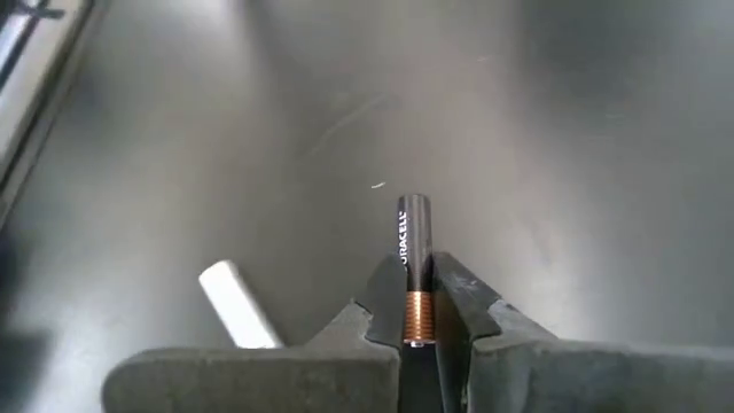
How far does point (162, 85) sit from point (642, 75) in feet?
0.731

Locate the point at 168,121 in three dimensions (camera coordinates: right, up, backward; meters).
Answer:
(-0.099, 0.043, -0.180)

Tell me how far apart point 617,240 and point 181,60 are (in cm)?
21.8

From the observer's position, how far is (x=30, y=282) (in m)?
0.154

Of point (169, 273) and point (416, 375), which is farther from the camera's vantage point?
point (169, 273)

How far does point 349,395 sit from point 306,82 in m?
0.164

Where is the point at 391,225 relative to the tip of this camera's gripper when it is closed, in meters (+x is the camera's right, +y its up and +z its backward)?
(-0.003, 0.013, -0.030)

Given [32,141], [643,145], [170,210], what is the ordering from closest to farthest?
1. [643,145]
2. [170,210]
3. [32,141]

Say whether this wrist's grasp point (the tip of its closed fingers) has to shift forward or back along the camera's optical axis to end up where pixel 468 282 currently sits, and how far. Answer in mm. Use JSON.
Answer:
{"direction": "back", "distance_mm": 25}

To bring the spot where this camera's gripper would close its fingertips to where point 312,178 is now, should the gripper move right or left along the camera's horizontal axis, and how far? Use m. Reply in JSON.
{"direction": "left", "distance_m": 0.034}

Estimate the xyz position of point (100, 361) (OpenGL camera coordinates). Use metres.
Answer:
(-0.099, -0.055, -0.134)

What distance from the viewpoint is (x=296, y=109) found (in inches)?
6.71

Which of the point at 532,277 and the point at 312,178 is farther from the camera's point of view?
the point at 312,178

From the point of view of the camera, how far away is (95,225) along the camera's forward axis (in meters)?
0.161

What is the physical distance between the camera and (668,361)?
0.034 metres

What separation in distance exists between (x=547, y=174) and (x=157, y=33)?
0.219m

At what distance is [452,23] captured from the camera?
0.179 meters

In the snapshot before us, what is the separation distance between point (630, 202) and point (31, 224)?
24.7cm

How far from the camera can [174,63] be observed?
0.197 m

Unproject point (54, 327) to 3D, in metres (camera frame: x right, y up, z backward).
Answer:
(-0.123, -0.046, -0.143)

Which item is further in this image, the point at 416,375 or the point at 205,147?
the point at 205,147

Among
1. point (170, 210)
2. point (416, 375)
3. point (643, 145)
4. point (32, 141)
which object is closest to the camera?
point (416, 375)

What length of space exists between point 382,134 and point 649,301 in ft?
0.360

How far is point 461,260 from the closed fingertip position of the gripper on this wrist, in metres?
0.029

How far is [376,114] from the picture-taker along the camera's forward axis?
16.2cm

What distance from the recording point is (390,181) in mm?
147

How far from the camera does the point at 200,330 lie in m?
0.133
